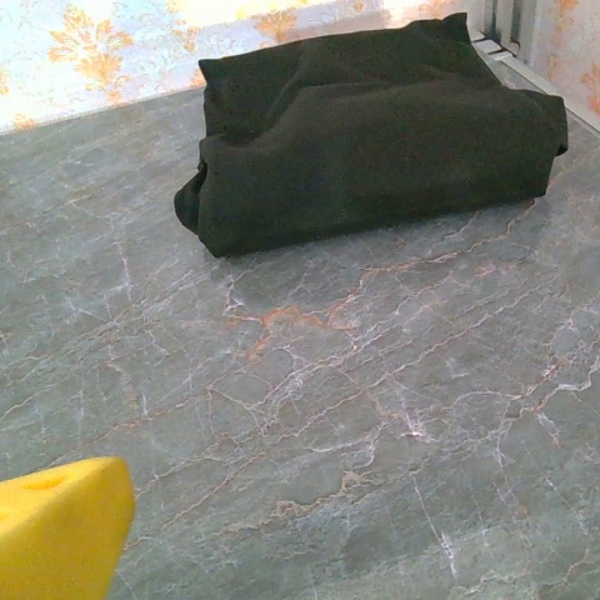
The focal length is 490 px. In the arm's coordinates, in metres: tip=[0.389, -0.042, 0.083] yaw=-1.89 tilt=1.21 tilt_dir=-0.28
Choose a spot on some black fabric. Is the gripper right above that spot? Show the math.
Black fabric: at (353, 131)
Going straight down, the gripper lands at: (403, 573)
Offset right in the picture ~ -0.012 m
Offset up in the picture ~ 0.171 m
Picture right, in the arm's axes = (cos(yaw), sin(yaw)) = (cos(-1.89), sin(-1.89)) = (-0.314, -0.949)
Picture up, in the arm's axes = (-sin(yaw), cos(yaw)) = (0.949, -0.314)
Move = offset right * picture right + offset up * picture up = -0.012 * (-0.314, -0.949) + 0.171 * (0.949, -0.314) = (0.166, -0.042) m
New position = tip + move = (0.389, -0.042) + (0.166, -0.042) = (0.555, -0.084) m
Length of the move = sqrt(0.166**2 + (-0.042)**2) = 0.171 m
Lined up (within 0.02 m)? 0.171 >= 0.02, so no
